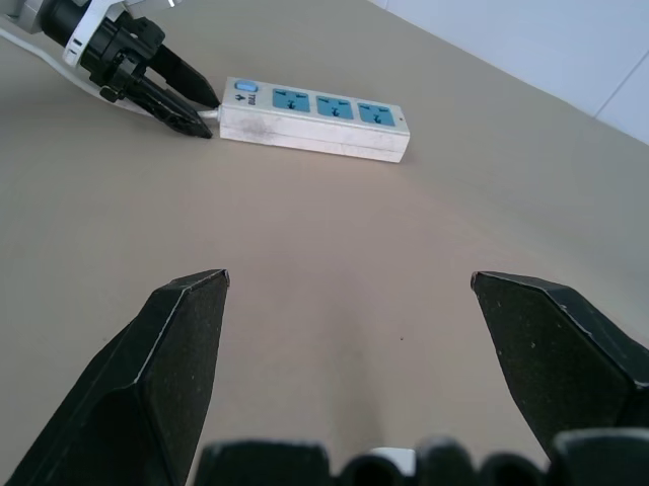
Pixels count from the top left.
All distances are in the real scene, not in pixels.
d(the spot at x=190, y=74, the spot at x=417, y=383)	32 centimetres
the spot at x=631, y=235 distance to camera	42 centimetres
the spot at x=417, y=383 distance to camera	25 centimetres
